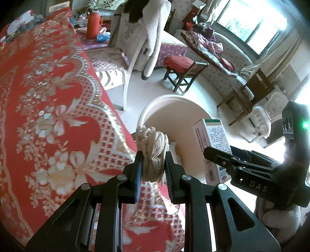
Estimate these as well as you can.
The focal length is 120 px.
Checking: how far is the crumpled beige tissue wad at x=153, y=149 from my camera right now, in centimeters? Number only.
10.7
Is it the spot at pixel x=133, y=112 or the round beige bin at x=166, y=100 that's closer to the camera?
round beige bin at x=166, y=100
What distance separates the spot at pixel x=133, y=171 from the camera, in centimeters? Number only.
8.3
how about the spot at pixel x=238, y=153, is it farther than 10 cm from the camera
Yes
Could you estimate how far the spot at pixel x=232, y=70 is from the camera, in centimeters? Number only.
174.8
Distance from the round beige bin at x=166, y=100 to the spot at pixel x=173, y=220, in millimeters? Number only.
307
